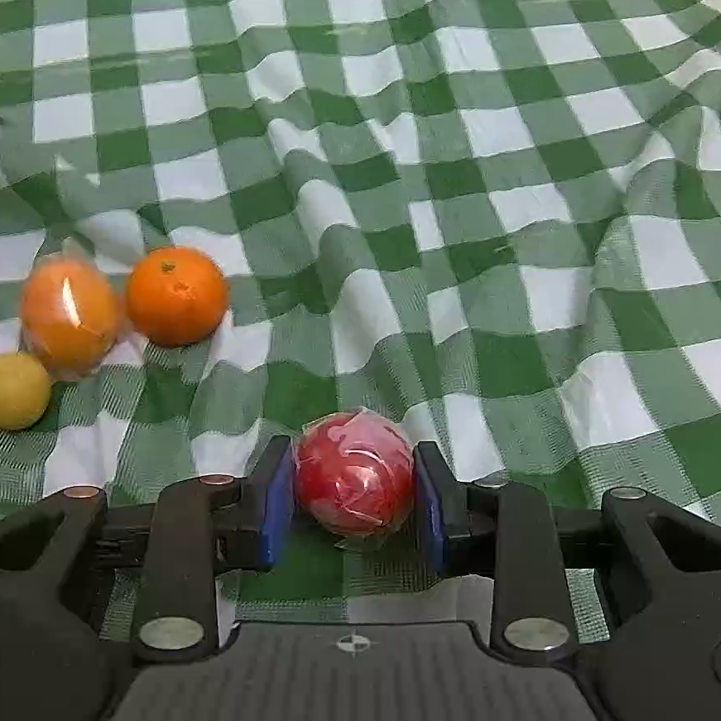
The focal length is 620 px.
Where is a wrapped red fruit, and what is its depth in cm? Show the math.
Position in the image: (355, 473)
Opposite edges: (352, 412), (356, 538)
Span in pixels = √((356 - 352)² + (538 - 412)²) = 126 px
Real span ≈ 2.8 cm
Distance from the camera = focal length · real span / span in pixels = 620 · 2.8 / 126 = 13.8 cm
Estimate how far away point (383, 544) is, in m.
0.15
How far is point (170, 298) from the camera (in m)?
0.21
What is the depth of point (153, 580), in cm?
6.7
